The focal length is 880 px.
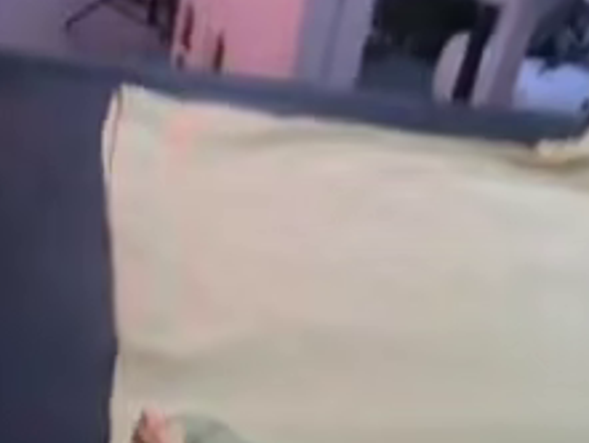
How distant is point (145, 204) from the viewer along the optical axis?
1.606 feet

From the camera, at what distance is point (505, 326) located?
45.8 centimetres

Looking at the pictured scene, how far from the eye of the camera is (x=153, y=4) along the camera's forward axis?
3677mm

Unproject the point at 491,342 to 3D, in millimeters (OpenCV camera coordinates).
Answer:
(92, 59, 441)

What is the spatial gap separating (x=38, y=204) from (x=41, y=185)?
2.2cm

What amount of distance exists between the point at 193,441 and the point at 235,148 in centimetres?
29.2

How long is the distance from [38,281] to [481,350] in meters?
0.212

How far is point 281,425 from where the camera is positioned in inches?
13.65

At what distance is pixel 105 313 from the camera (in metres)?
0.387

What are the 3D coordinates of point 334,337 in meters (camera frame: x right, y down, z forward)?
(0.017, 0.054, 0.414)

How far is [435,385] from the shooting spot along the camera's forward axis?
1.303ft

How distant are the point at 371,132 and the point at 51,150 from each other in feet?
0.807

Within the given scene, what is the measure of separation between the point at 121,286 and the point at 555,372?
0.207m

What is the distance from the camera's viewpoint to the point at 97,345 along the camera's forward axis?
36.5 cm

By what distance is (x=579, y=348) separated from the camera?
0.456m

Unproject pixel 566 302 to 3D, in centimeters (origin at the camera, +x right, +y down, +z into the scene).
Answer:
(14.2, 4.4, 49.7)

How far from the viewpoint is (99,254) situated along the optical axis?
0.430m
